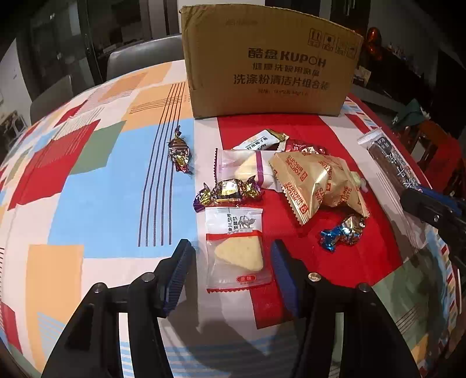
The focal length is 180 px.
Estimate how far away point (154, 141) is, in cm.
19.4
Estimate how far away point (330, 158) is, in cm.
13.1
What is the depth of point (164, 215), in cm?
14.0
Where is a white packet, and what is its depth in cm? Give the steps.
Pixel: (233, 236)
Endpoints: (207, 249), (262, 248)
Size in the image = sqrt((262 - 207)^2 + (249 - 248)^2) = 55 px
True size: about 3.9 cm
Depth = focal length * true size / size in the image = 180 * 3.9 / 55 = 12.8 cm
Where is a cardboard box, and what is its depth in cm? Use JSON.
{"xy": [251, 58], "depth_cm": 15.1}
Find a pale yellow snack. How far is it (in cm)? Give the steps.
Pixel: (241, 251)
Endpoints: (216, 256), (261, 253)
Size in the image = sqrt((261 - 216)^2 + (256 - 253)^2) = 45 px
True size: about 3.2 cm
Depth = focal length * true size / size in the image = 180 * 3.2 / 45 = 12.8 cm
